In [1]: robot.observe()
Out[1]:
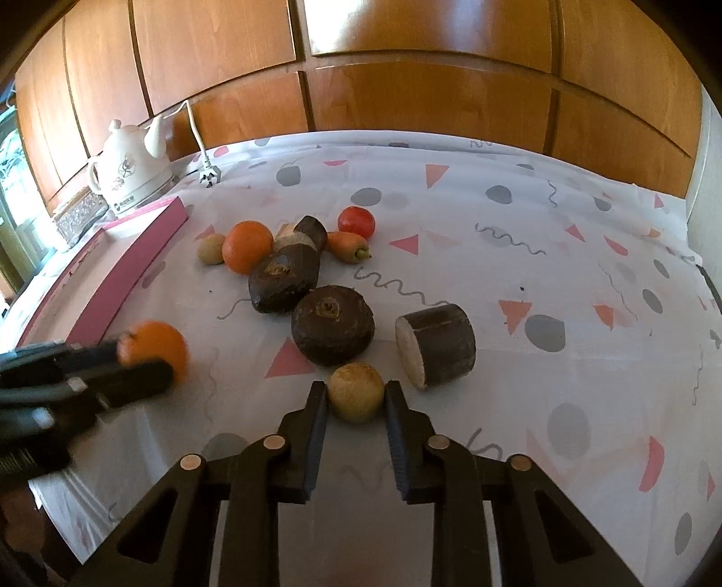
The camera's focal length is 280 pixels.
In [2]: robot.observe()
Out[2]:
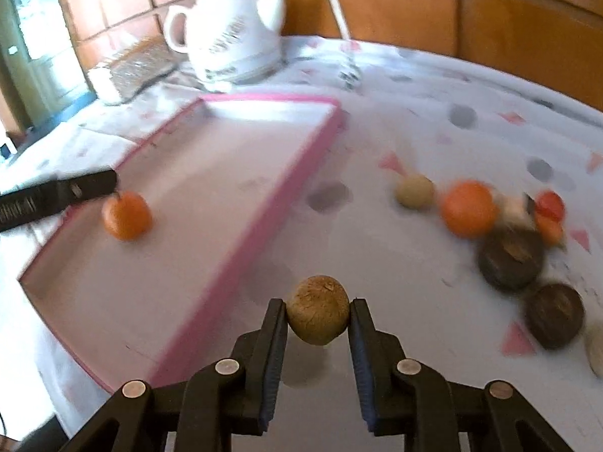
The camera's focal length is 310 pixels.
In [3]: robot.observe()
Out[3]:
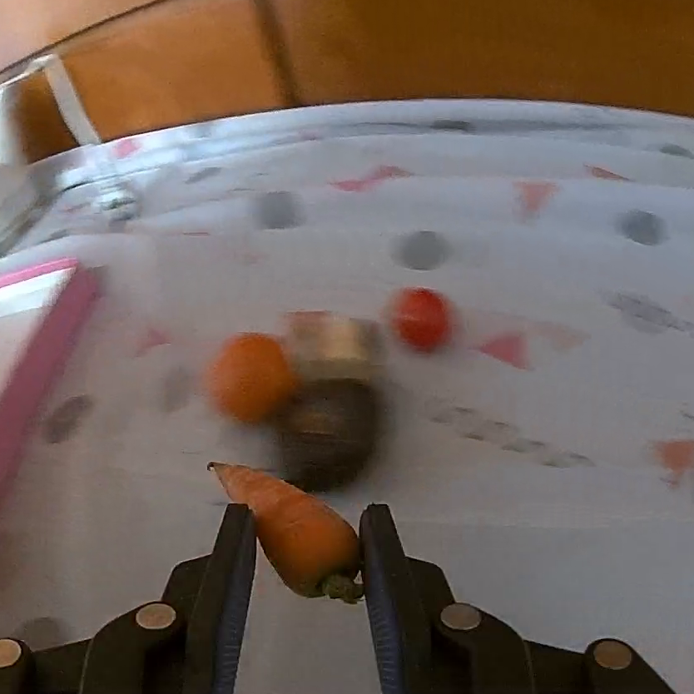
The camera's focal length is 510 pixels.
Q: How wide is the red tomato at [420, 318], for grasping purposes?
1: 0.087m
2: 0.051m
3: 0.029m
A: 3
